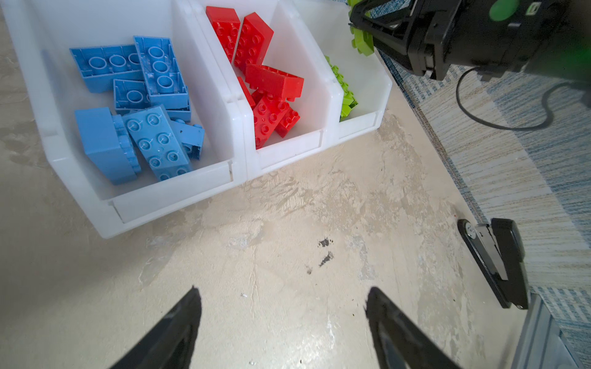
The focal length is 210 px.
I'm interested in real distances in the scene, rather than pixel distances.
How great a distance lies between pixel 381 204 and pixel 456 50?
8.01 inches

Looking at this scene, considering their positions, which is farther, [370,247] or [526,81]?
[526,81]

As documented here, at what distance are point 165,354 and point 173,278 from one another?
0.14 metres

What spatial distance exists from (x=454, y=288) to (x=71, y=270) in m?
0.48

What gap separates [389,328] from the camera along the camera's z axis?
7.3cm

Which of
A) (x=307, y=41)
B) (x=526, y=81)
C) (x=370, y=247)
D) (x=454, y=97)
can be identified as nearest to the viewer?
(x=307, y=41)

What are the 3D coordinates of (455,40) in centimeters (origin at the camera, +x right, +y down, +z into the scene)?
(14.5, -10.8, 17.4)

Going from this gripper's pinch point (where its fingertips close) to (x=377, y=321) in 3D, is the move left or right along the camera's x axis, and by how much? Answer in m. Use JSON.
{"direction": "right", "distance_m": 0.038}

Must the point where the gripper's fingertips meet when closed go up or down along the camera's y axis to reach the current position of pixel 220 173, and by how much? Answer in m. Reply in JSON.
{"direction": "up", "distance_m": 0.055}

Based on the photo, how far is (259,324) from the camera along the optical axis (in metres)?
0.20

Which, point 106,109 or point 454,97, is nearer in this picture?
point 106,109

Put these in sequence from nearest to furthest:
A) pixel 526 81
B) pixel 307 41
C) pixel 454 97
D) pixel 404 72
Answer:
1. pixel 307 41
2. pixel 526 81
3. pixel 454 97
4. pixel 404 72

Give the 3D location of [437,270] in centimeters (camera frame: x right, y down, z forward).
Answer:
(24.5, 13.8, 32.8)

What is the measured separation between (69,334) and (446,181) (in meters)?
0.57

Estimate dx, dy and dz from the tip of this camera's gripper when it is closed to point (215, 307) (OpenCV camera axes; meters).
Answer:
(-0.062, 0.061, 0.098)

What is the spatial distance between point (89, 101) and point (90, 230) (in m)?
0.12

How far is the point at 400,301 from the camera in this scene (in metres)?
0.28

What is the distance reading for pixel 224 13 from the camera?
221mm

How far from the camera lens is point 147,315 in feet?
0.56

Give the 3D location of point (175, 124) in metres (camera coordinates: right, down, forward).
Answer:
(-0.101, -0.046, 0.194)

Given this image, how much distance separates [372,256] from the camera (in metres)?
0.28

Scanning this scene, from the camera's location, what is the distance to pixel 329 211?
0.916 feet

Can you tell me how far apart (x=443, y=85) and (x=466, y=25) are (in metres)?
0.36

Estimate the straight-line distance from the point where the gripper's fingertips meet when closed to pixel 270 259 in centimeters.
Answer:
13.7

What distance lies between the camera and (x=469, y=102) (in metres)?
0.43

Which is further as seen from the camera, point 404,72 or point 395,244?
point 404,72

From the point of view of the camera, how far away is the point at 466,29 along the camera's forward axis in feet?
0.55
